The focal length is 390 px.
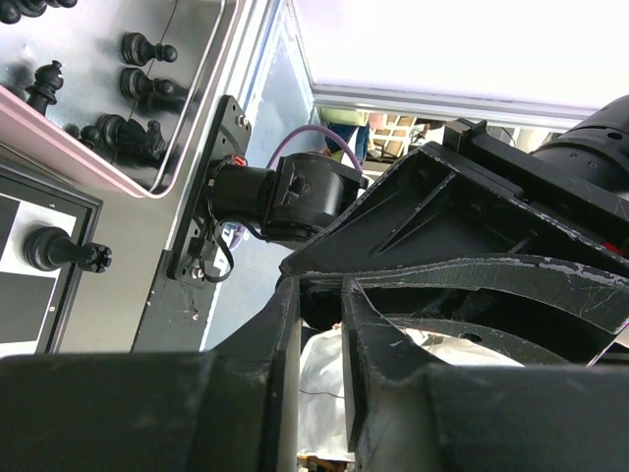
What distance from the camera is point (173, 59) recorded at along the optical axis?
260 mm

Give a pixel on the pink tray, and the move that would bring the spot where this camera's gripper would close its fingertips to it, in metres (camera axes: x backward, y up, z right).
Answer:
(88, 163), offset (-0.045, 0.056, -0.119)

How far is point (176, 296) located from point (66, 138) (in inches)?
9.16

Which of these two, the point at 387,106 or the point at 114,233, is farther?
the point at 387,106

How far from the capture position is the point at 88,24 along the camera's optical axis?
0.740 feet

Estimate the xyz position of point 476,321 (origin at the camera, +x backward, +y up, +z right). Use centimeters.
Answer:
(-16.1, -3.5, 6.6)

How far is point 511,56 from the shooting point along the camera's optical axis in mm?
566

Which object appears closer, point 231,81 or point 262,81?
point 231,81

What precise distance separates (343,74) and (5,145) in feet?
1.899

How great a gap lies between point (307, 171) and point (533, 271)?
237 mm

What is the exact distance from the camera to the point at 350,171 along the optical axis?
35.8 cm

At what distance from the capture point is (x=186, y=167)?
14.21 inches

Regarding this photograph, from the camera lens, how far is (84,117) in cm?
23.3

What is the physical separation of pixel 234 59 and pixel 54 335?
1.049ft

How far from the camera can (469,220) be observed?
158 mm

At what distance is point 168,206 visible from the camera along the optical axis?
0.343 metres

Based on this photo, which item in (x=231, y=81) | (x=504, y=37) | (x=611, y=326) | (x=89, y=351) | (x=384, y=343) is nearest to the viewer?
(x=384, y=343)

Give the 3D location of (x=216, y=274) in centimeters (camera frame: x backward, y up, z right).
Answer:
(-44.3, -4.4, -11.9)
